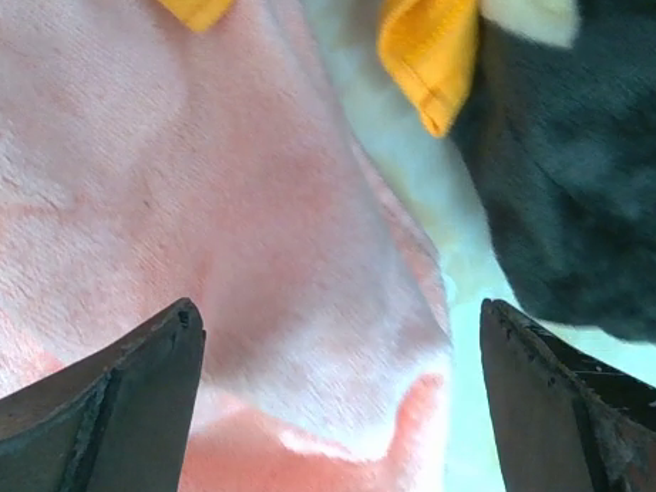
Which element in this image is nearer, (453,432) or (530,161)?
(530,161)

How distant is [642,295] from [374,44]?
4.82 inches

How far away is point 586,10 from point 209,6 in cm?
10.4

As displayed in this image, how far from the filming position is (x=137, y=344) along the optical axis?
11.2cm

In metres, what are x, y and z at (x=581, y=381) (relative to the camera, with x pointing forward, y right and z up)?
(0.093, 0.039, -0.021)

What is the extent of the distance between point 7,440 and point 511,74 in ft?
0.498

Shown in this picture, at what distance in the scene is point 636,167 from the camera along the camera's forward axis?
15.8 cm

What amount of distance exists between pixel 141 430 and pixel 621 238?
139 millimetres

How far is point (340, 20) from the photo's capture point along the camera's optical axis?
211mm

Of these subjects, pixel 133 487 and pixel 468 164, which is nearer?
pixel 133 487

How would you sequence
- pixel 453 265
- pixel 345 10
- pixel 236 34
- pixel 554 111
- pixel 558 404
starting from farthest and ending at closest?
pixel 453 265 → pixel 345 10 → pixel 236 34 → pixel 554 111 → pixel 558 404

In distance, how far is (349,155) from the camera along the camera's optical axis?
0.207 metres

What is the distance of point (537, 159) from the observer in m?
0.172

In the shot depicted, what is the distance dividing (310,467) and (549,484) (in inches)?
5.24

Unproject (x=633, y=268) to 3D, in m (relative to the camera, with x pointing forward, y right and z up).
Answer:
(0.182, 0.092, -0.007)

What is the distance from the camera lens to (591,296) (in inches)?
7.58

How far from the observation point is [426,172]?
9.16 inches

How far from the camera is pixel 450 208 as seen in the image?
23.9cm

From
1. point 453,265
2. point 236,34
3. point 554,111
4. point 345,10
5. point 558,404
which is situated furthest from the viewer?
point 453,265

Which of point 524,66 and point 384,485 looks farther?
point 384,485

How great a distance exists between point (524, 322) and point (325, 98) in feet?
0.359

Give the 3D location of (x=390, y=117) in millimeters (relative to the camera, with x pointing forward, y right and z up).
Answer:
(224, 23, 47)

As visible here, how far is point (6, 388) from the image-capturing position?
0.194 metres
